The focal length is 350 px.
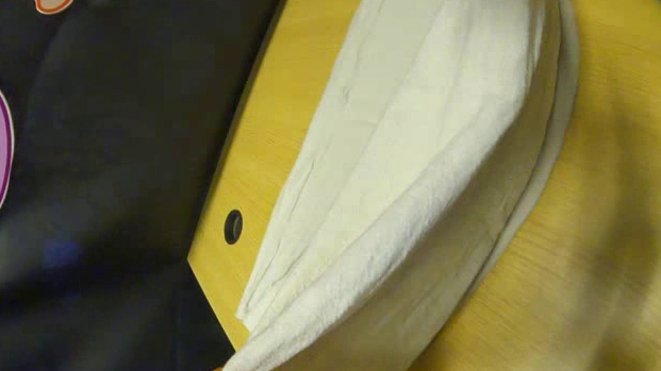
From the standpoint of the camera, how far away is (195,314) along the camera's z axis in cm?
61.3

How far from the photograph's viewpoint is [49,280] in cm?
39.0

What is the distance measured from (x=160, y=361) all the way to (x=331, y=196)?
54.9 centimetres

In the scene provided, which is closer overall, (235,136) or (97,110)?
(97,110)

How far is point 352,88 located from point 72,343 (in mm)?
645

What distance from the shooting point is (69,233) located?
41.5 cm

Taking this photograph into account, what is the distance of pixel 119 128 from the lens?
17.30 inches

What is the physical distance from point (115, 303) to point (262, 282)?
311 mm

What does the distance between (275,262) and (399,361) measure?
24.1 centimetres

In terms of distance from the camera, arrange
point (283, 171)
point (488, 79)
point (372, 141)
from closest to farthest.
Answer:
1. point (488, 79)
2. point (372, 141)
3. point (283, 171)

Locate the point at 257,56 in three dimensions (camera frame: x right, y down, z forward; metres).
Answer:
(-0.122, -0.279, 0.594)

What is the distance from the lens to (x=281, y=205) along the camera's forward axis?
432 millimetres

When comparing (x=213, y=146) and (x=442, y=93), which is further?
(x=213, y=146)

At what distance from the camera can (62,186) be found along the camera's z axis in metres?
0.390

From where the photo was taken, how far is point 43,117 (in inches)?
13.35

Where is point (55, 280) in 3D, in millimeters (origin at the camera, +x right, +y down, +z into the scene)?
(-440, 168, 399)

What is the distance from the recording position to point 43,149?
35.3 cm

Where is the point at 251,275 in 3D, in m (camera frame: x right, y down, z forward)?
(-0.106, 0.141, 0.442)

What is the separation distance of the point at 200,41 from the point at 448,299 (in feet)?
1.761

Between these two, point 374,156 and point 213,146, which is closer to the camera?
point 374,156

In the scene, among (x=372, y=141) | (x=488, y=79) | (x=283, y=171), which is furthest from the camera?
(x=283, y=171)

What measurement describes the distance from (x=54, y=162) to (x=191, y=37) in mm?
311

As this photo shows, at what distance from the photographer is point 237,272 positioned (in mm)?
475
